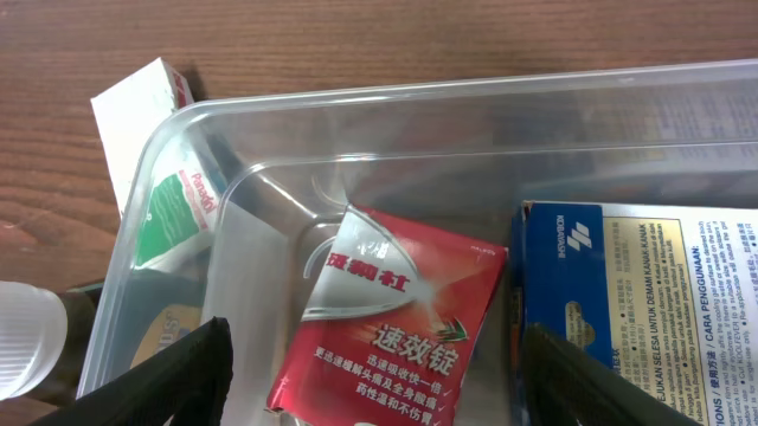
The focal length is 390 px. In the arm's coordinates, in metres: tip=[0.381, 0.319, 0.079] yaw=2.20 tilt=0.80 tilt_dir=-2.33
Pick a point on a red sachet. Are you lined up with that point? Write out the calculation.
Red sachet: at (390, 320)
Where the gripper would land if lowered vertically: (398, 353)
Error right in the picture: about -0.003 m
Error up in the picture: about 0.011 m
Picture right, in the arm's axes = (cos(yaw), sin(yaw)) = (cos(2.20), sin(2.20)) = (-0.589, 0.808)
Picture up, in the arm's axes = (-sin(yaw), cos(yaw)) = (-0.808, -0.589)
Move = error right * picture right + error up * picture up = -0.003 * (-0.589, 0.808) + 0.011 * (-0.808, -0.589) = (-0.007, -0.009) m
Target = tip + move = (0.381, 0.319) + (-0.007, -0.009) = (0.374, 0.310) m
Length of the move = sqrt((-0.007)^2 + (-0.009)^2) = 0.011 m
Lined up (within 0.02 m)? 0.011 < 0.02, so yes
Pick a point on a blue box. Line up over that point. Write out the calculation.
Blue box: at (629, 296)
Where the gripper would land if lowered vertically: (398, 353)
Error right in the picture: about 0.084 m
Error up in the picture: about 0.020 m
Picture right, in the arm's axes = (cos(yaw), sin(yaw)) = (cos(2.20), sin(2.20)) = (-0.589, 0.808)
Picture up, in the arm's axes = (-sin(yaw), cos(yaw)) = (-0.808, -0.589)
Move = error right * picture right + error up * picture up = 0.084 * (-0.589, 0.808) + 0.020 * (-0.808, -0.589) = (-0.066, 0.056) m
Target = tip + move = (0.381, 0.319) + (-0.066, 0.056) = (0.315, 0.375) m
Length of the move = sqrt((-0.066)^2 + 0.056^2) = 0.087 m
Lined up before moving (within 0.02 m)? 0.087 >= 0.02, so no
